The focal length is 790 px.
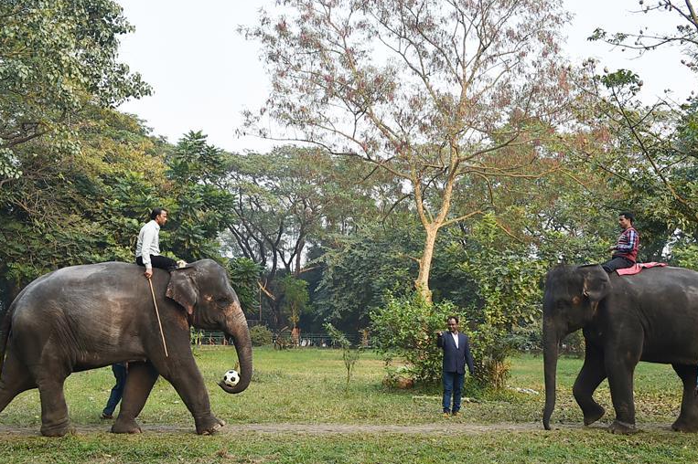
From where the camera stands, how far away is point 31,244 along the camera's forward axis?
1113 inches

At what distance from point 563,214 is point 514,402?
55.5 feet

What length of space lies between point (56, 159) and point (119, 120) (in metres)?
8.67

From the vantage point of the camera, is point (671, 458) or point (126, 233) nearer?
point (671, 458)

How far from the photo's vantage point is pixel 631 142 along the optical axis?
54.0ft

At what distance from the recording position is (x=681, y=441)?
1045 cm

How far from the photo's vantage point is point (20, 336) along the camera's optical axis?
1071 cm

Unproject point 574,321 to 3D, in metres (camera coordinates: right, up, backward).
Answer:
(3.36, -1.35, -11.76)

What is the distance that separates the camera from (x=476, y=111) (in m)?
29.5

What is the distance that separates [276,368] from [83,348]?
621 inches

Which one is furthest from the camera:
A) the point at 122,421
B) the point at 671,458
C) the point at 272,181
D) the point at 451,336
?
the point at 272,181

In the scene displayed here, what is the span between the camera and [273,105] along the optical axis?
98.5ft

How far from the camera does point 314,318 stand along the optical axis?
54.5 meters

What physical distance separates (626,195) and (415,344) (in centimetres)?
557

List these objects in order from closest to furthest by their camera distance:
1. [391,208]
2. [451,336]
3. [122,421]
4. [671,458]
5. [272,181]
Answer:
[671,458]
[122,421]
[451,336]
[391,208]
[272,181]

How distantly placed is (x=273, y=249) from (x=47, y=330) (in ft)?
146

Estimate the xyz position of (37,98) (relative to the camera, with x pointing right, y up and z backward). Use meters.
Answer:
(-8.88, 3.82, -22.85)

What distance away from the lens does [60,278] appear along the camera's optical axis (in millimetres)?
10957

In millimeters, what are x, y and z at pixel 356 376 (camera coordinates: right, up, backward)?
(209, -4109, -22419)

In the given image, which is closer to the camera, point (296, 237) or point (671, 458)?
point (671, 458)

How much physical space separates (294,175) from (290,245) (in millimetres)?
7825

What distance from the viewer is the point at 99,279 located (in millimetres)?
11032
